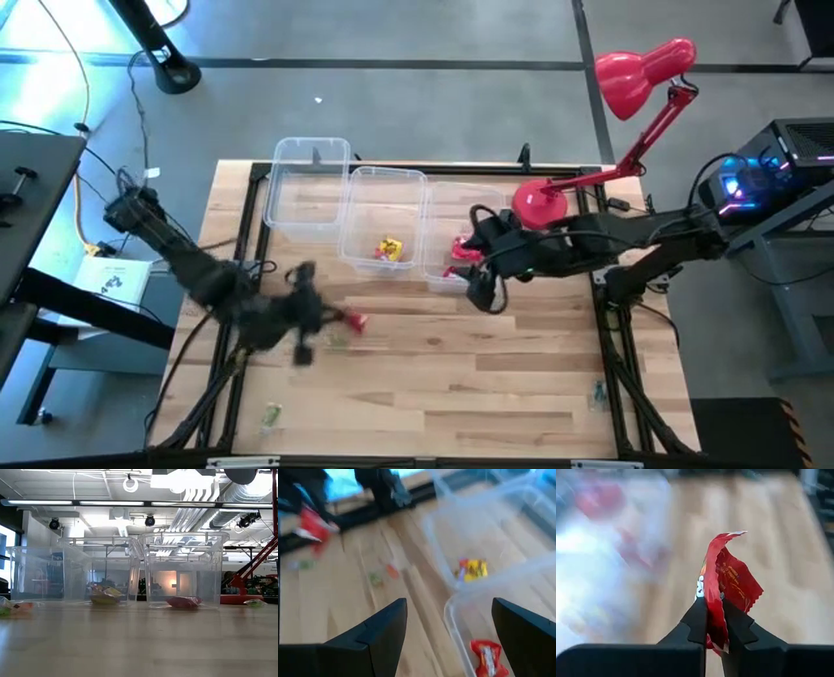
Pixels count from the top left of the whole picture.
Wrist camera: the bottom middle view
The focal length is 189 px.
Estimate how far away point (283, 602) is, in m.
0.489
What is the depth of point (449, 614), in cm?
28.0
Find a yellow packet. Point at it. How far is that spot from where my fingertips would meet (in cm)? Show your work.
Where the fingertips would meet: pixel (451, 605), depth ≈ 10.9 cm
Yellow packet: pixel (473, 567), depth ≈ 43.9 cm
Forward = object depth - fingertip depth = 43.9 - 10.9 = 33.0 cm
Right of the fingertips ≈ 8.3 cm
Down from the fingertips ≈ -3.1 cm
Distance = √(forward² + right² + down²) = √(33.0² + 8.3² + (-3.1)²) = 34.2 cm
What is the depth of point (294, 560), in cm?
56.4
